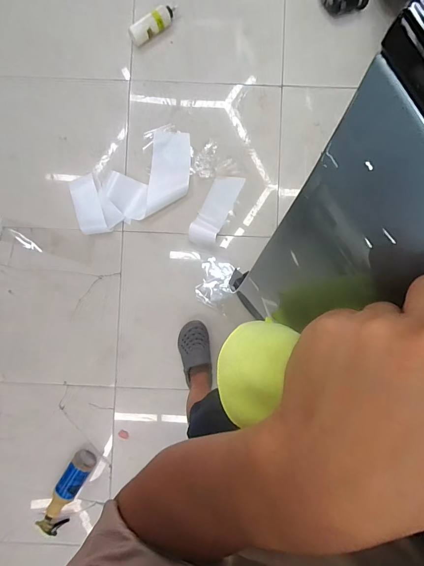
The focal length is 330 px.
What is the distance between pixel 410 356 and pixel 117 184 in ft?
3.850

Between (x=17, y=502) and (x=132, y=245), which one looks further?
(x=17, y=502)

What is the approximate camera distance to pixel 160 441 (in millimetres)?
1330

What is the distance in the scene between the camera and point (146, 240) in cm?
121.1

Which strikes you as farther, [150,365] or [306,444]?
[150,365]

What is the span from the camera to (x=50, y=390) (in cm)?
128.2

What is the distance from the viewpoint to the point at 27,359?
49.27 inches

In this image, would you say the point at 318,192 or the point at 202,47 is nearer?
the point at 318,192

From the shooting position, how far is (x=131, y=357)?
1.283 m

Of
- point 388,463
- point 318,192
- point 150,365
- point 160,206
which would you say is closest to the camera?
point 388,463

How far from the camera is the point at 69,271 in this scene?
1.150 meters

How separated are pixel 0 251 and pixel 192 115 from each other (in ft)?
2.748

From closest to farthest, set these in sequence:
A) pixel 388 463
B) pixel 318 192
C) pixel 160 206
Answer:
1. pixel 388 463
2. pixel 318 192
3. pixel 160 206

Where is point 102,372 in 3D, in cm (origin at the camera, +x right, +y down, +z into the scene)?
(-41.7, 33.9, 125.9)

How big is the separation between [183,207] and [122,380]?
69.5 cm

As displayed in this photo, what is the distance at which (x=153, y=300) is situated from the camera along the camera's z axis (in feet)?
4.265

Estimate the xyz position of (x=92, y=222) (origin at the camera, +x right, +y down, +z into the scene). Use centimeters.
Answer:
(-40.9, -20.8, 113.6)

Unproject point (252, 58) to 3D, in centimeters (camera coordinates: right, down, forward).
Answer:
(15.2, -84.2, 124.4)

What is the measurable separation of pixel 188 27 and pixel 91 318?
44.29 inches

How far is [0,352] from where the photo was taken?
1.223 metres

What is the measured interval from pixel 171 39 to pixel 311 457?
145.1 centimetres

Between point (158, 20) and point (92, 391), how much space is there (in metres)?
1.364

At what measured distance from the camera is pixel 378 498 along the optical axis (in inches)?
5.06
